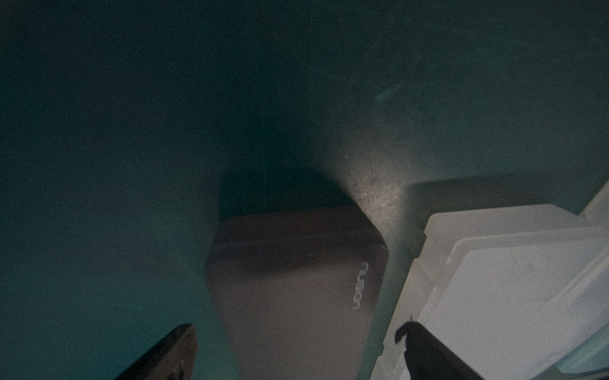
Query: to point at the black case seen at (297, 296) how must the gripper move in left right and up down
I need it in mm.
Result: 2 to the left, then 18 up
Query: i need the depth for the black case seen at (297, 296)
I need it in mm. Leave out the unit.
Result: 85
